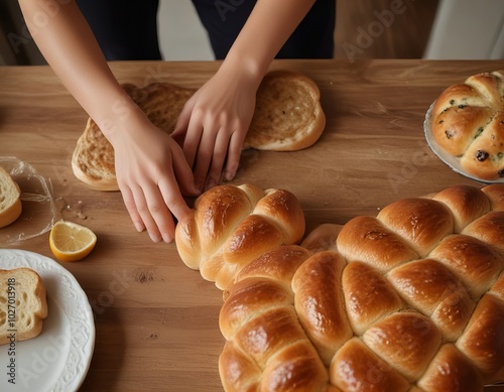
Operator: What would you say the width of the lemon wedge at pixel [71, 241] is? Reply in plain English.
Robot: Around 60 millimeters across.
